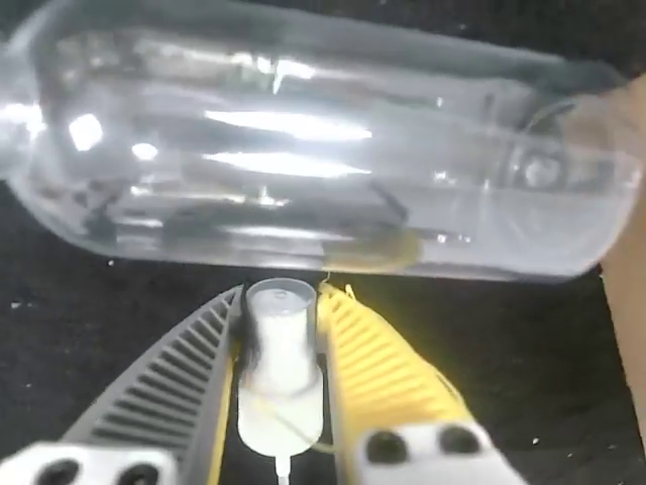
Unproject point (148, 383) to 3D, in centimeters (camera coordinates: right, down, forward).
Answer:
(-3.3, 3.0, 9.3)

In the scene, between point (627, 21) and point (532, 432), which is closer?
point (627, 21)

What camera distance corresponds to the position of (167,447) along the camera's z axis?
80mm

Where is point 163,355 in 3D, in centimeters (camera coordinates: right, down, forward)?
(-3.3, 2.6, 10.1)

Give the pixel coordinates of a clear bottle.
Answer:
(304, 153)

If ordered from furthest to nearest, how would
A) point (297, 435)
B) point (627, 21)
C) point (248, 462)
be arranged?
point (248, 462)
point (297, 435)
point (627, 21)

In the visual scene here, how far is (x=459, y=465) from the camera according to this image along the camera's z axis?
7.4cm

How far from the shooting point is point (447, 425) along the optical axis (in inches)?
3.22

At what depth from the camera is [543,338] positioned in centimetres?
13.9

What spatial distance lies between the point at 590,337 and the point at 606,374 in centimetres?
1.7

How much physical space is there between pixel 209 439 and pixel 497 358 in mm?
93

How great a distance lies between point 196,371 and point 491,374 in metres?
0.09

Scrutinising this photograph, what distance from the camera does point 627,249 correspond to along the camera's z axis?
122 millimetres

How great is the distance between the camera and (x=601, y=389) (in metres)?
0.15

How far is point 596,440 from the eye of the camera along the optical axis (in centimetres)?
15.9

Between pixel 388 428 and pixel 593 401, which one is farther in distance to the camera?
pixel 593 401

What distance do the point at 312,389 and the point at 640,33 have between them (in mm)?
116

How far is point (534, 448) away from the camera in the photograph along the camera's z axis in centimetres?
15.8
